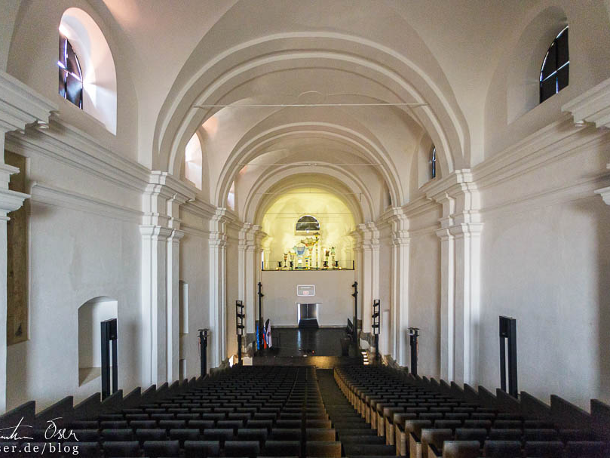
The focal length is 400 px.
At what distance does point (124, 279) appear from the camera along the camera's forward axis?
6961mm

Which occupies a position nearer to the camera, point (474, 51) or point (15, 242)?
point (15, 242)

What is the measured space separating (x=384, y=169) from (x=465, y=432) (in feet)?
38.1

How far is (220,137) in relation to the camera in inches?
497

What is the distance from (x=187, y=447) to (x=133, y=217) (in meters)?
5.27

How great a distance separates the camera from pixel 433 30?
271 inches

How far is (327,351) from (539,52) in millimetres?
16116

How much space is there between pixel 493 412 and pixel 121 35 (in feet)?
25.4

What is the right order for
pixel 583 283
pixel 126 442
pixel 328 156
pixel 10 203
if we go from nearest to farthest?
pixel 126 442
pixel 10 203
pixel 583 283
pixel 328 156

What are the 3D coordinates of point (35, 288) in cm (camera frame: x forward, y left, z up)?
(463, 309, -68)

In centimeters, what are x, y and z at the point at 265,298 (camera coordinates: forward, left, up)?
(2574, 251, -445)

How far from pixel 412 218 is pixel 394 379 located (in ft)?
16.7

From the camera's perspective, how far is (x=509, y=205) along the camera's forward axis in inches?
260

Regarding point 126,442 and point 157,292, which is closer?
point 126,442

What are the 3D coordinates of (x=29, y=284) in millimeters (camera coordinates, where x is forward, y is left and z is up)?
(4527, 3092, -625)

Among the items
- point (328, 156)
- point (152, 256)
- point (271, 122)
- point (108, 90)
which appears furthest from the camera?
point (328, 156)

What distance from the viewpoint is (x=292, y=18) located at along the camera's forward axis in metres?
7.46

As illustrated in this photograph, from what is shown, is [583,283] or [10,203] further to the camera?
[583,283]

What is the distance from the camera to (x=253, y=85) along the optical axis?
9774mm

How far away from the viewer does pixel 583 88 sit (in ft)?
15.6

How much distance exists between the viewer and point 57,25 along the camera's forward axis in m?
4.94

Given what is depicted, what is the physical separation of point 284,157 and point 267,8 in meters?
11.2

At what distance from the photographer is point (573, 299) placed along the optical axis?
16.1 ft
